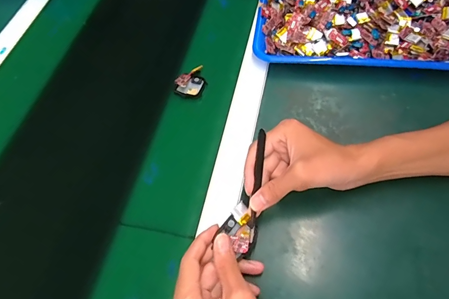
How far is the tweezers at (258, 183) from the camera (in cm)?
36.0
